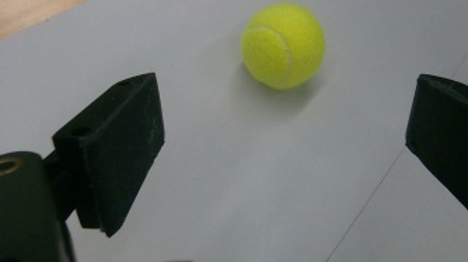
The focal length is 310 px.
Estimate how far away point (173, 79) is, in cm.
25.2
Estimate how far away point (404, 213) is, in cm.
22.4
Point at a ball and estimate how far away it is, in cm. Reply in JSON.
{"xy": [283, 45], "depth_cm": 21.6}
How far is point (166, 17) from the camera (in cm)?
28.6
